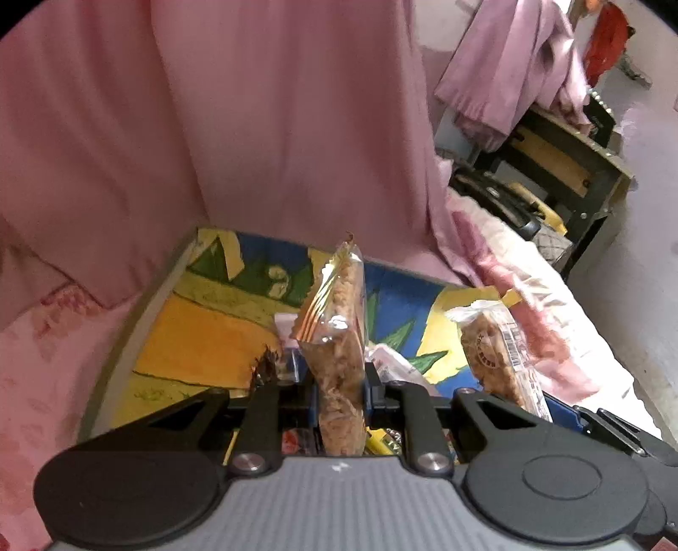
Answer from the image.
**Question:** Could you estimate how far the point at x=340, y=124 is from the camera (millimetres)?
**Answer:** 322 mm

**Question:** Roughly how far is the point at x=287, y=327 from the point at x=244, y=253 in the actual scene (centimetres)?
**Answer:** 9.5 cm

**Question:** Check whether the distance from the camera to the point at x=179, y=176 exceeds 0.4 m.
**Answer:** No

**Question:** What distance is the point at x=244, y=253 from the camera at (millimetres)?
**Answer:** 300 mm

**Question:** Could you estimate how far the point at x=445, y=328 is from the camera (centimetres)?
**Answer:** 32.3 cm

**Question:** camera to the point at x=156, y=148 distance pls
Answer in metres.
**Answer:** 0.255 m

